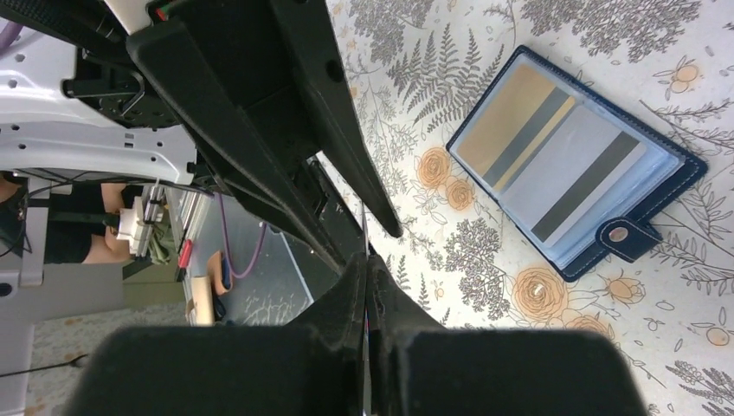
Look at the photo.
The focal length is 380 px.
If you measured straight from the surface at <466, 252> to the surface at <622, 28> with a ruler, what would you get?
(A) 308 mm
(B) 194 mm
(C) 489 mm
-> (B)
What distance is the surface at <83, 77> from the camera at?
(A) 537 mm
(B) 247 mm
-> (B)
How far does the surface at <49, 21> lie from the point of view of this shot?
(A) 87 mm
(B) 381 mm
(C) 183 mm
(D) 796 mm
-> (C)
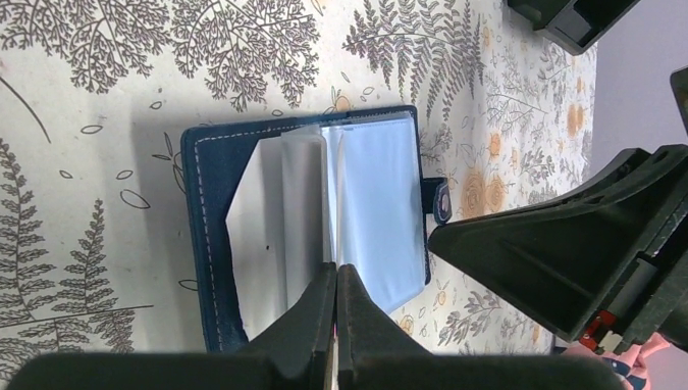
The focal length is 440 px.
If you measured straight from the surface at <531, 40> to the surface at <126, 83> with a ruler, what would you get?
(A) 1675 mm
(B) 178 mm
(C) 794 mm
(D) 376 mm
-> (D)
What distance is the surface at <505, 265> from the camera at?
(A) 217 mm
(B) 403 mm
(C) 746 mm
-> (A)
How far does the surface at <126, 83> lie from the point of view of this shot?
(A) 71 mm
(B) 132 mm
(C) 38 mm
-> (B)
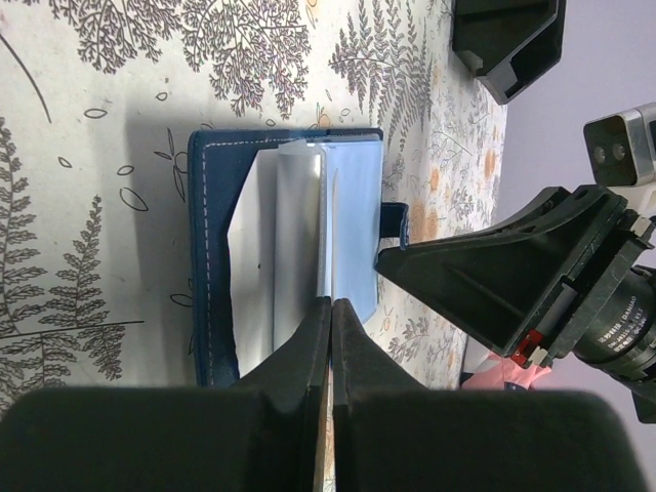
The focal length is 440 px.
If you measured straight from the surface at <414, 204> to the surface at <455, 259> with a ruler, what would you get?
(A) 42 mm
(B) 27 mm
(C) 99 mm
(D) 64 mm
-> (C)
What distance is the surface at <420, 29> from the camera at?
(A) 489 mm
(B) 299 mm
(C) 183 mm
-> (B)
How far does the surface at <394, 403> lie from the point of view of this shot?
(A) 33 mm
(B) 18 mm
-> (A)
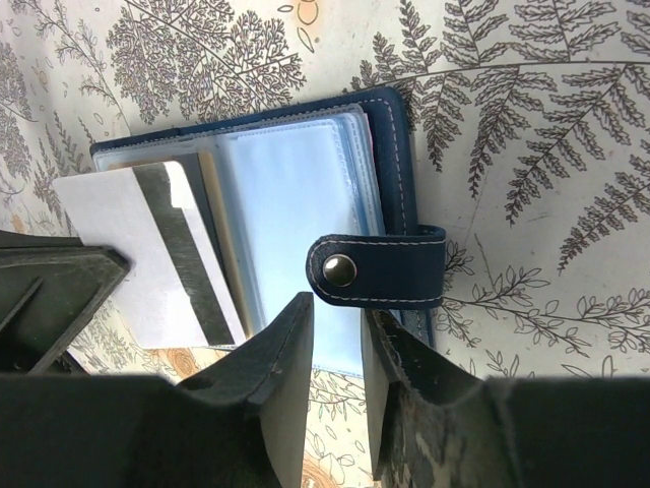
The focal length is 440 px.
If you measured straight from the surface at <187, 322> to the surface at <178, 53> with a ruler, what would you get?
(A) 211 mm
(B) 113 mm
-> (B)
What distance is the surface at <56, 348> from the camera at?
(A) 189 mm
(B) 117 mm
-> (A)
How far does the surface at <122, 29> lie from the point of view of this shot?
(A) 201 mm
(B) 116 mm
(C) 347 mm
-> (A)
